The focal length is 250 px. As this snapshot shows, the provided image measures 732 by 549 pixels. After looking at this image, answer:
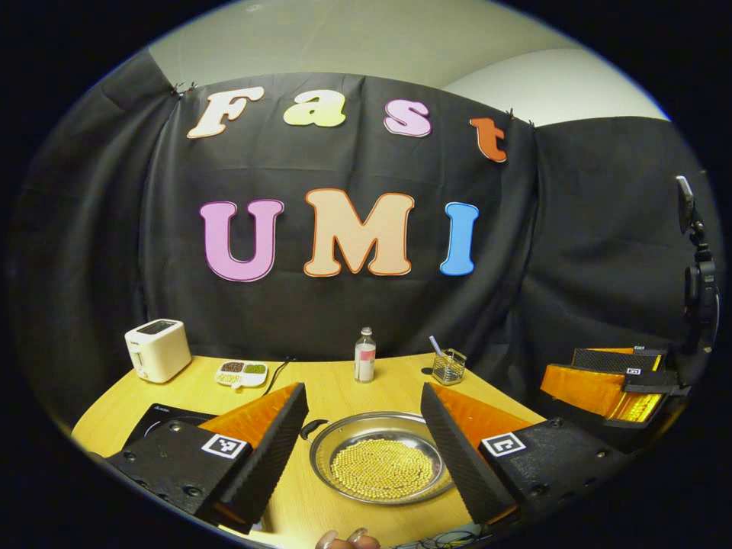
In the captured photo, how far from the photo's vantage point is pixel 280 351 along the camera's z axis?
2.491ft

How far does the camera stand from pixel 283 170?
0.690 m

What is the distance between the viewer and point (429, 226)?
796mm

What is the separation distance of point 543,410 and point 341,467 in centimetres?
92.8

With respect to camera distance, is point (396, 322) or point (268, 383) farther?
point (396, 322)

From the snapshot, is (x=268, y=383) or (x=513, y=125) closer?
(x=268, y=383)

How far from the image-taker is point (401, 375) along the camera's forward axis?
689mm

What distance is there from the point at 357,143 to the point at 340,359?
0.839m

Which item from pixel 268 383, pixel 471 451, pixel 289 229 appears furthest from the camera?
pixel 289 229

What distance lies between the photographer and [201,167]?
645mm

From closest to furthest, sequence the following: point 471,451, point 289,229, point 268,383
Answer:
1. point 471,451
2. point 268,383
3. point 289,229

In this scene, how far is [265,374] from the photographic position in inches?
23.82

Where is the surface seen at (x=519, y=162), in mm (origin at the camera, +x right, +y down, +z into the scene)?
(647, -547, 781)

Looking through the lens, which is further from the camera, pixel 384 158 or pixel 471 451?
pixel 384 158

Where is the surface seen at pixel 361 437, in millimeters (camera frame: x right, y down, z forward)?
(-8, 335, 352)

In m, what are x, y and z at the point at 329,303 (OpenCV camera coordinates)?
(-0.119, 0.104, 0.771)

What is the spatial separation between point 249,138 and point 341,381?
0.951m

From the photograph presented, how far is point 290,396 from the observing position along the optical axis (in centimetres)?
12.2

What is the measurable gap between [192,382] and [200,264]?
43.3 cm

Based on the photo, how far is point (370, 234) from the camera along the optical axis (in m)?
0.755

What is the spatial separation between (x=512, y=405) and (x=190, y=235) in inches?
45.65

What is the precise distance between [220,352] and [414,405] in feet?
2.231

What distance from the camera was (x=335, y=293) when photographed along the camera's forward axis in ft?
2.531
